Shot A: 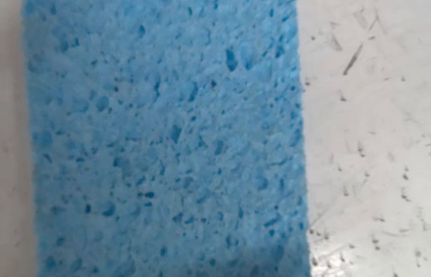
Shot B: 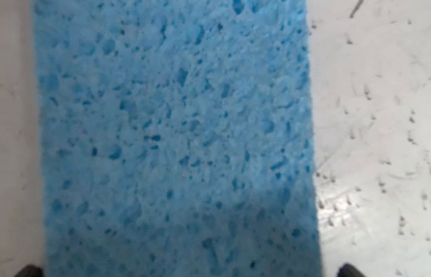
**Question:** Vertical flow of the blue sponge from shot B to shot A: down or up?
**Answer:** down

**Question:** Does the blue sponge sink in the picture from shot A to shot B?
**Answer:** no

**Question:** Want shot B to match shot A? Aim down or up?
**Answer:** up

